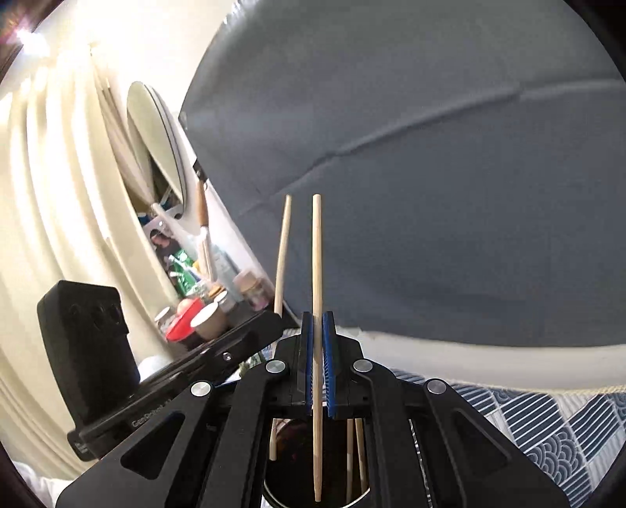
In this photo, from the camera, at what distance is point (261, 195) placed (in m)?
0.416

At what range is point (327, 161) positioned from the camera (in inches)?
10.99

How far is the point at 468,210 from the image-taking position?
19.7cm

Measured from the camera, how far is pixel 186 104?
0.404 meters

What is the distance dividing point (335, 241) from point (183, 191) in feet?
1.905

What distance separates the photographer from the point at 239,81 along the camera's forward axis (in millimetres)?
280

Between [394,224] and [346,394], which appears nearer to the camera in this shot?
[346,394]

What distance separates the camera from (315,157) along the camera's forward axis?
0.943 feet

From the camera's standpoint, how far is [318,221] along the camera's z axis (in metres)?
0.147

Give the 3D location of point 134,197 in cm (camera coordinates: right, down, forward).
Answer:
(-94.6, -33.5, 98.8)

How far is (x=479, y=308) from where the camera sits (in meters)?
0.247

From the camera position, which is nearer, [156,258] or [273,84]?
[273,84]

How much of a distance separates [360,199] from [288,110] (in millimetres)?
149

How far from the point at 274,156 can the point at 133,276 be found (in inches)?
38.39

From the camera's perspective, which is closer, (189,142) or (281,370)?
(281,370)

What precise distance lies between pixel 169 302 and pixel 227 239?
639mm

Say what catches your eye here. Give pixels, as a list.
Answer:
- oval mirror [157, 141]

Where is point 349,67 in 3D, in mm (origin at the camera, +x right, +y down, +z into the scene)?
(38, -195, 183)
